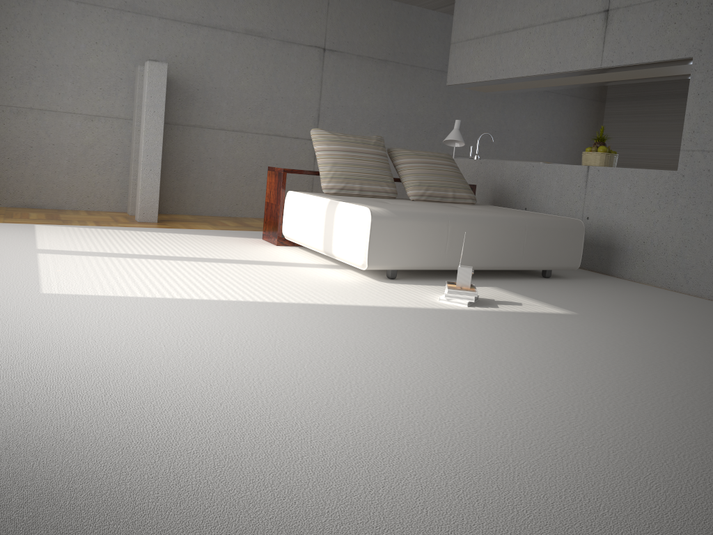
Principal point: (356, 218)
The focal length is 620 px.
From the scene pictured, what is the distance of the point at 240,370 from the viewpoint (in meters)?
2.32

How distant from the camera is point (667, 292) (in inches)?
201

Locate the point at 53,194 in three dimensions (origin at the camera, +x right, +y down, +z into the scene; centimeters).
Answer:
(-340, -27, 691)

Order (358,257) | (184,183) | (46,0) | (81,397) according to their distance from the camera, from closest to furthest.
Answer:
(81,397) < (358,257) < (46,0) < (184,183)

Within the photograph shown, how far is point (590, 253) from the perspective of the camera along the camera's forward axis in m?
5.98

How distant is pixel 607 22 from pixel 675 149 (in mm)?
4621

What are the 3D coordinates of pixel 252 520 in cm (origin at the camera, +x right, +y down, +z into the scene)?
(-23, 67, 137)

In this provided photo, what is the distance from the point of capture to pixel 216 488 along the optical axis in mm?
1490

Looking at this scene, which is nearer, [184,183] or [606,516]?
[606,516]

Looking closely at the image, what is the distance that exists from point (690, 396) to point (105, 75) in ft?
21.7

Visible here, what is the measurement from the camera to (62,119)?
6865 millimetres

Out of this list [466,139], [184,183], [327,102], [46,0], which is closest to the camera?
[46,0]

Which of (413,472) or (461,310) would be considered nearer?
(413,472)

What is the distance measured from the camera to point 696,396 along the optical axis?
2519 mm

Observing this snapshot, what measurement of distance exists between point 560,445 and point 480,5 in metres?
6.65

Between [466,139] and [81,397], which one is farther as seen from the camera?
[466,139]

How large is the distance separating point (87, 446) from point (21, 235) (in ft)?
12.6

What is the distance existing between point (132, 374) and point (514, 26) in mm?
6175

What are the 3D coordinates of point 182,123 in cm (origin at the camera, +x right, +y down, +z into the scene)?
(-211, -115, 748)

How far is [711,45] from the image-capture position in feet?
16.4

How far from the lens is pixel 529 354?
9.48ft

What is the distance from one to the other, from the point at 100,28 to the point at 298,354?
578 centimetres

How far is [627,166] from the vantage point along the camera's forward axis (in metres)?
10.4
